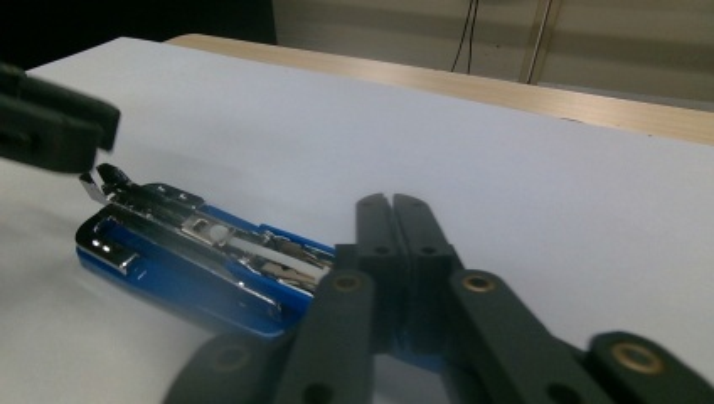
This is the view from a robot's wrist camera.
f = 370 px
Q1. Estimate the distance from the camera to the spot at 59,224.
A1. Depth: 21 cm.

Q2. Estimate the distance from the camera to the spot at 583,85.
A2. Depth: 124 cm.

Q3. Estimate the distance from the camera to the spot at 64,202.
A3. Depth: 23 cm.

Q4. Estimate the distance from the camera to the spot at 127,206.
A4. Depth: 17 cm.

